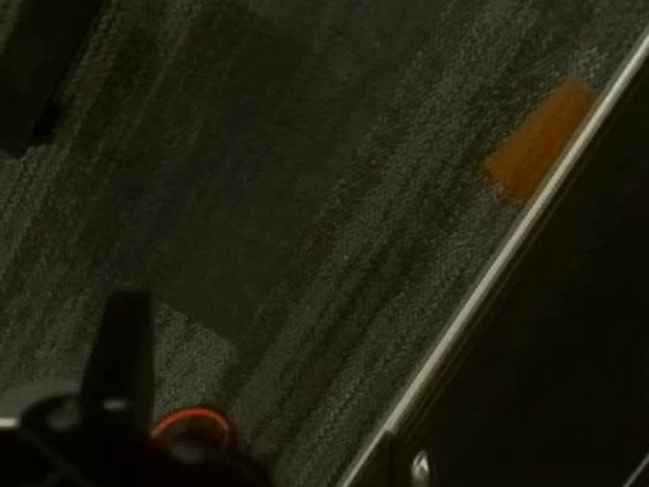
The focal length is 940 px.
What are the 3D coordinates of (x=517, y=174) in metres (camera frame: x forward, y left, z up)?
(1.057, -0.210, 0.078)

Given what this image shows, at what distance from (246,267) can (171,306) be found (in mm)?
110

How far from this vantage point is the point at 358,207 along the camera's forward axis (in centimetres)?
109.7

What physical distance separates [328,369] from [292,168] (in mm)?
258

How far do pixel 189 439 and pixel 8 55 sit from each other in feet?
1.735

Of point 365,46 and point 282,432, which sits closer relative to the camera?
point 365,46

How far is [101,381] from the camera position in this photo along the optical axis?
0.410 ft

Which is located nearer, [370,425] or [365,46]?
[365,46]

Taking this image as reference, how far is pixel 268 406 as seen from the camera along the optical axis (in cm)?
119.0

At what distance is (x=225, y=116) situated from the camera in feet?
3.510

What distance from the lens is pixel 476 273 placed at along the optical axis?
111.7 centimetres

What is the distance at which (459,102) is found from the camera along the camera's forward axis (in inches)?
41.49

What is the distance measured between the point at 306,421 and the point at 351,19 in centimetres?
50.2

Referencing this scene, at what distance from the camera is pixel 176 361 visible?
117.6 cm

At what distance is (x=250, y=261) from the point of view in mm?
1126

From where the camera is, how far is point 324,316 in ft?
3.756

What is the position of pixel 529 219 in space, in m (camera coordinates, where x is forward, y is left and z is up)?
(0.960, -0.203, 0.025)

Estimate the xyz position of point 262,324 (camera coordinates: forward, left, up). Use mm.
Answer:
(1153, 78, -99)

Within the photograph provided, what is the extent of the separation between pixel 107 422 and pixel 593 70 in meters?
0.999

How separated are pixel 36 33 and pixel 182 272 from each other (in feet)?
1.098
